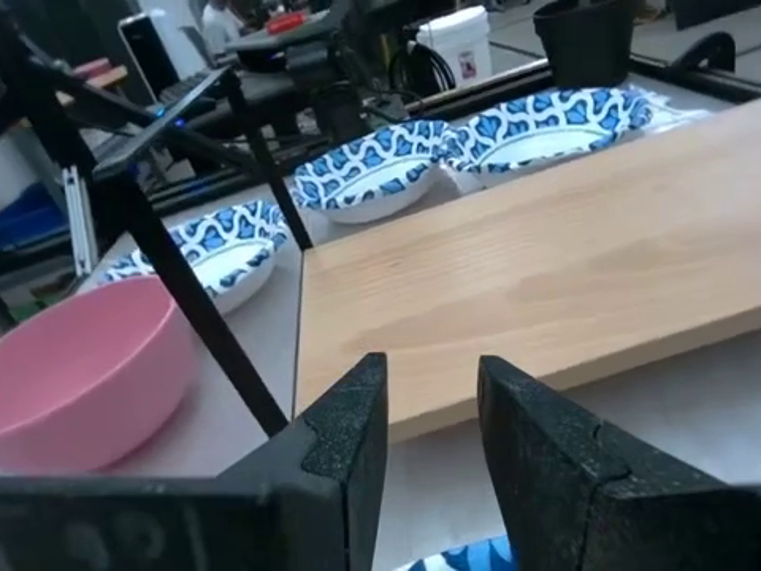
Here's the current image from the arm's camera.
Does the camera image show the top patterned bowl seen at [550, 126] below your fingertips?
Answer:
Nope.
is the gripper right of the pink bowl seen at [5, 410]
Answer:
yep
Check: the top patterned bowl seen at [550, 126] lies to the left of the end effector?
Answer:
nope
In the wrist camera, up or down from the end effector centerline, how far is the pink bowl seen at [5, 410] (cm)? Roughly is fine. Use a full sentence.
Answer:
The gripper's vertical error to the pink bowl seen at [5, 410], expressed in its own frame, is 13 centimetres down.
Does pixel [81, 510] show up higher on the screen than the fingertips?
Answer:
Nope.
